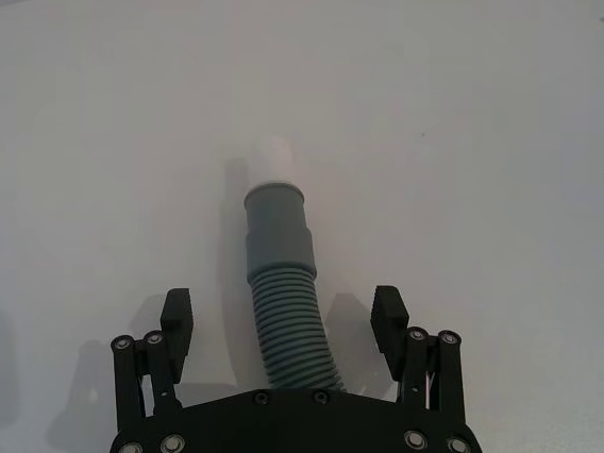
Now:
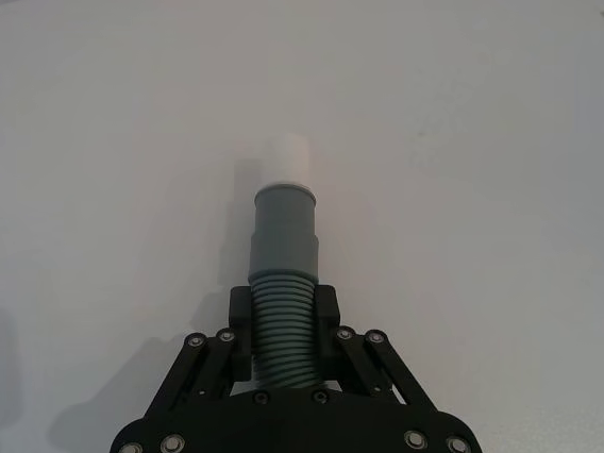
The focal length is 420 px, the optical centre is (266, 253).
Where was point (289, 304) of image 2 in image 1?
[290, 302]
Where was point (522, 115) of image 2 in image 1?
[521, 120]
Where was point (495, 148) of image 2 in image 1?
[494, 152]
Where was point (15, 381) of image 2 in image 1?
[18, 376]
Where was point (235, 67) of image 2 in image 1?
[238, 70]
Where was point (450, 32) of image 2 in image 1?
[450, 37]
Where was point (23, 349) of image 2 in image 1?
[27, 345]
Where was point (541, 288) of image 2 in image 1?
[539, 290]
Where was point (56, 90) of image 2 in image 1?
[62, 92]
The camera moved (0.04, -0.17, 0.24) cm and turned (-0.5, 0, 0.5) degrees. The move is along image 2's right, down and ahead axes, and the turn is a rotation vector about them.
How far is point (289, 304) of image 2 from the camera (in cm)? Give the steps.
In image 1: (290, 302)
Lens distortion: small
Without the rotation = (290, 302) rotated by (0.5, 0, -0.5) degrees = (290, 298)
Parallax in y = 298 − 304 = -6 px, too small to triangulate
Depth ≈ 15.6 cm
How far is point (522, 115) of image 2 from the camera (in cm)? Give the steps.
In image 1: (521, 120)
Lens distortion: small
Without the rotation = (521, 120) rotated by (0.5, 0, -0.5) degrees = (521, 114)
Parallax in x = 521 − 522 = -1 px, too small to triangulate
Depth ≈ 23.0 cm
